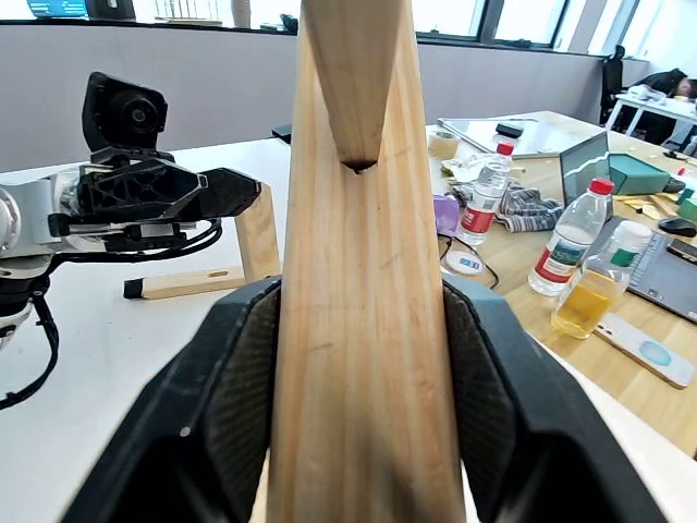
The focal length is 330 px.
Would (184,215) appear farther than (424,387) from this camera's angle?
Yes

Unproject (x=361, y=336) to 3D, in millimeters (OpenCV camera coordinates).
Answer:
(1, 16, 78)

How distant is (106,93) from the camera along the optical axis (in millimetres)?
255

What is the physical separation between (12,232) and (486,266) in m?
0.682

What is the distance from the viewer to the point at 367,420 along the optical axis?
72 millimetres

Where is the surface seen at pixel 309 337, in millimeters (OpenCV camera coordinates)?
(-11, 16, 79)

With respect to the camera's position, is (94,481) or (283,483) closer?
(94,481)

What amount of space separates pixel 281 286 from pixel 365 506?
0.054 meters

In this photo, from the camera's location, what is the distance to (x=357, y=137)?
0.081 metres

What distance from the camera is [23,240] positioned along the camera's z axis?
237mm

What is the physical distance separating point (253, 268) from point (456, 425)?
32.8cm

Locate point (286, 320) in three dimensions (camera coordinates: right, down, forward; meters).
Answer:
(-0.018, 0.013, 0.082)

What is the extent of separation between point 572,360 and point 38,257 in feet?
2.209

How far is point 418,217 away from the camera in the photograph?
9.3 centimetres

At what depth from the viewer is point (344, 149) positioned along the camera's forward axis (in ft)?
0.283

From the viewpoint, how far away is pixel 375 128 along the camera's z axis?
7.7 cm

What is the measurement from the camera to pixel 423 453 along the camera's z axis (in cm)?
7.0

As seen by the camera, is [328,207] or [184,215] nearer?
[328,207]

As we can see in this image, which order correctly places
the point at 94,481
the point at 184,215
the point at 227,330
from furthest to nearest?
the point at 184,215, the point at 227,330, the point at 94,481

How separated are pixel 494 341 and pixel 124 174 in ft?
0.839

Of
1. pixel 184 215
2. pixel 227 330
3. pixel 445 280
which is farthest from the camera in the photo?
pixel 184 215

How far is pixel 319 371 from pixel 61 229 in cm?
25.9

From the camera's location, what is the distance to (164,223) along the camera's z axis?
0.251 m
